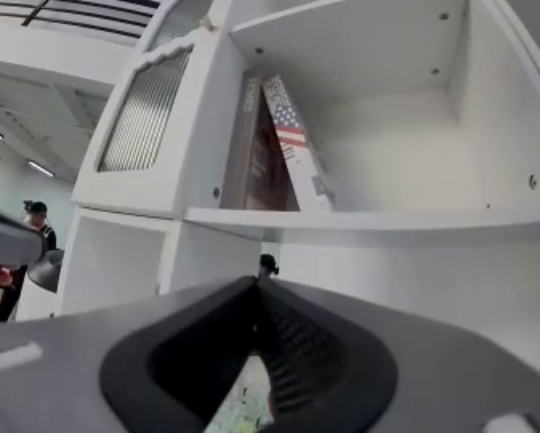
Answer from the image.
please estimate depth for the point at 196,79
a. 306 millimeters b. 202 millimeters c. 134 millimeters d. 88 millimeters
a
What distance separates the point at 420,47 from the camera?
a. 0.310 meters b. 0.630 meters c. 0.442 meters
a
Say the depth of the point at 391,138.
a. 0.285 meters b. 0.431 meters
b
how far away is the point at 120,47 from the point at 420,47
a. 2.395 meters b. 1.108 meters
a
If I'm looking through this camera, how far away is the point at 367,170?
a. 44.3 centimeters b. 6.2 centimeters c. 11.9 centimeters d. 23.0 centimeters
a
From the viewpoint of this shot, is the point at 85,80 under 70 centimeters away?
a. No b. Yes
a
